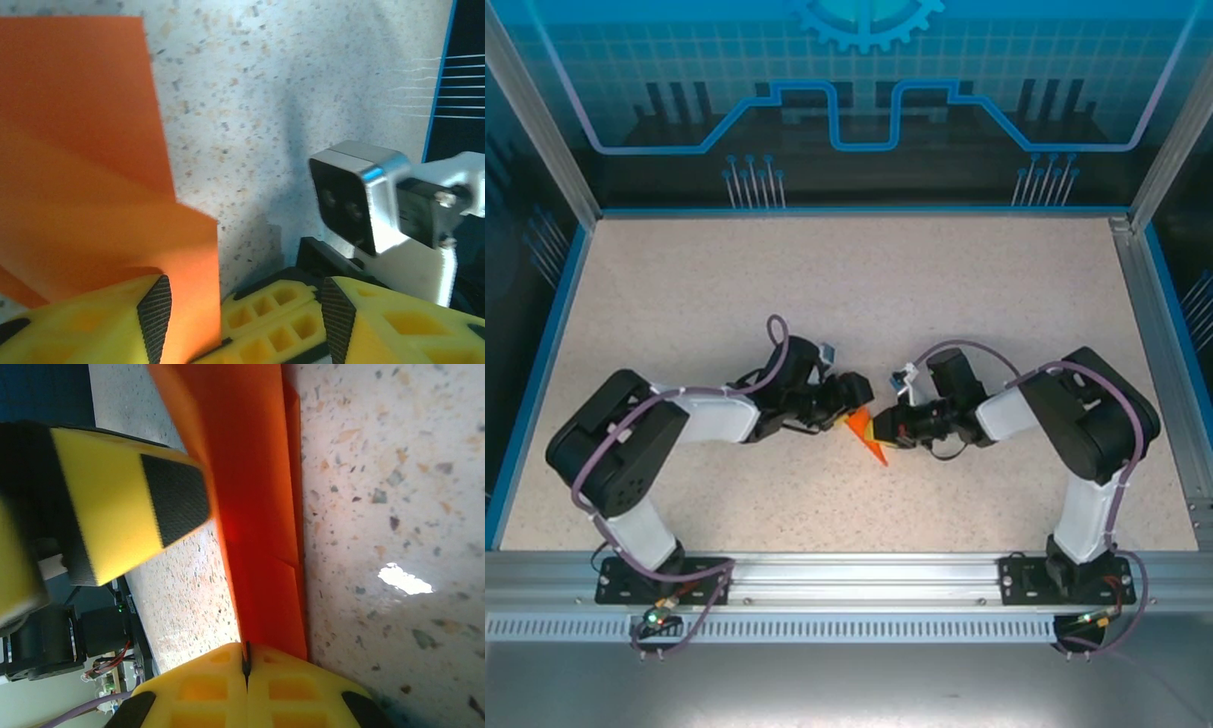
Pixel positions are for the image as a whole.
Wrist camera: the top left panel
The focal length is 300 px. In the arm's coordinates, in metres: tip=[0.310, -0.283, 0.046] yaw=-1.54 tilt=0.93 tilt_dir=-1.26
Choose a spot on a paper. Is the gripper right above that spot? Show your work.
Paper: at (83, 174)
Going straight down, the gripper lands at: (208, 272)
Offset right in the image ≈ -0.031 m
Offset up in the image ≈ 0.038 m
Image right, in the arm's axes = (cos(yaw), sin(yaw)) = (cos(-1.54), sin(-1.54)) = (0.031, -1.000)
Image up, in the arm's axes = (-sin(yaw), cos(yaw)) = (1.000, 0.031)
Move = offset right × image right + offset up × image up = -0.031 × (0.031, -1.000) + 0.038 × (1.000, 0.031) = (0.037, 0.032) m
Goal = tip + move = (0.310, -0.283) + (0.037, 0.032) = (0.347, -0.251) m
Length of the move = √(0.037² + 0.032²) = 0.049 m
Lined up (within 0.02 m)? 0.049 ≥ 0.02, so no
